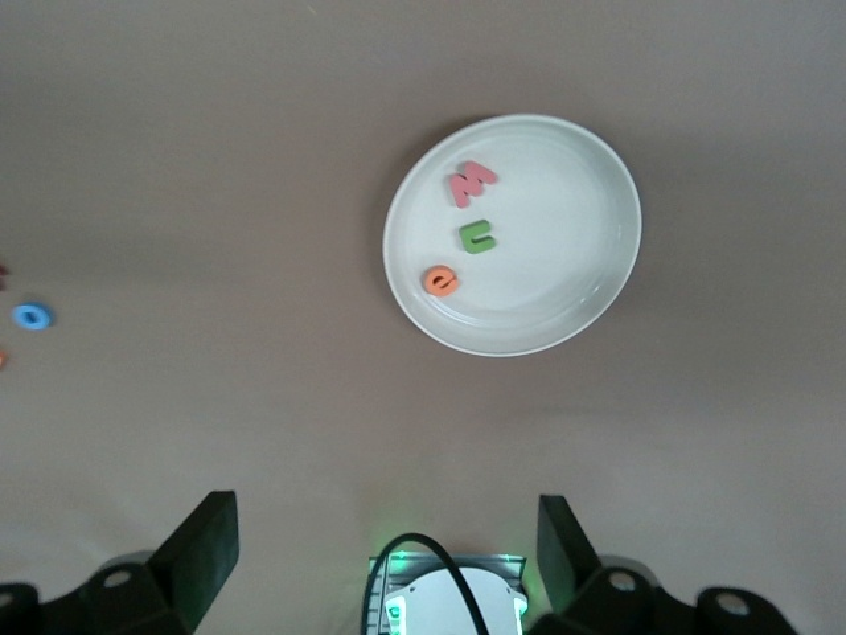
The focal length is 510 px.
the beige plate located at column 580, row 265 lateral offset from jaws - 14 centimeters right
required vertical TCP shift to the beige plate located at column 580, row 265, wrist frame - 7 centimeters up
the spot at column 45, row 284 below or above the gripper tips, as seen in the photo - above
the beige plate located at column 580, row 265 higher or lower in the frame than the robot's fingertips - higher
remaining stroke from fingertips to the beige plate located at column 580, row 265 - 27 centimeters
